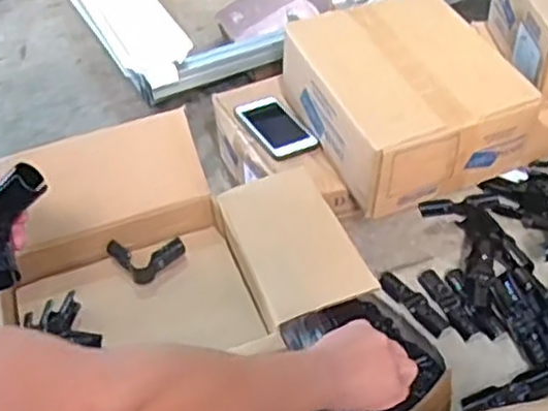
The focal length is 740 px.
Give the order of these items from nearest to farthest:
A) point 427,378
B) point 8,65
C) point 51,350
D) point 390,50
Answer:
point 51,350
point 427,378
point 390,50
point 8,65

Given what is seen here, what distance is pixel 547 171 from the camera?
1220 mm

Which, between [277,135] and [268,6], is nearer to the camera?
[277,135]

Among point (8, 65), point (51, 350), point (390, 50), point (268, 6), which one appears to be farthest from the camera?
point (8, 65)

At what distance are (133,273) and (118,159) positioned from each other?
175 mm

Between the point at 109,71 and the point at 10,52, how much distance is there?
291 mm

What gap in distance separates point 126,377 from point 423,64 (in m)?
0.745

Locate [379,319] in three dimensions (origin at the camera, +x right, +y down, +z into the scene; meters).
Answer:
(0.137, 0.148, 0.955)

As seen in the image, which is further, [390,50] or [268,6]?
[268,6]

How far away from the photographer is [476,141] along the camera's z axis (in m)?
1.034

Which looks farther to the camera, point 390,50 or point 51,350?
point 390,50

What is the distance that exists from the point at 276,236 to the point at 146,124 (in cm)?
27.3

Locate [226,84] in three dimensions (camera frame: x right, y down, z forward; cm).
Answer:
(-9.7, -24.8, 150.3)

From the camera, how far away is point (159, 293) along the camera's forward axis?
98.9cm

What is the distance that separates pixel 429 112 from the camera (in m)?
1.002

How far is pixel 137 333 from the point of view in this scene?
94.9cm

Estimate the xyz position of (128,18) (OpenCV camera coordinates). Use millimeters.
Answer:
(-262, -337, 1325)

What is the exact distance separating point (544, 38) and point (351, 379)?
65.9 cm

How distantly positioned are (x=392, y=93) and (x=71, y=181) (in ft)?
1.561

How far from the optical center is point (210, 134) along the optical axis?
4.513 feet

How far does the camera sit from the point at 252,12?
150.5 cm

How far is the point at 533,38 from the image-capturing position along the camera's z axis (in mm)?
1135

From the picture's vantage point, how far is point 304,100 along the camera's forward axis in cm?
114.0
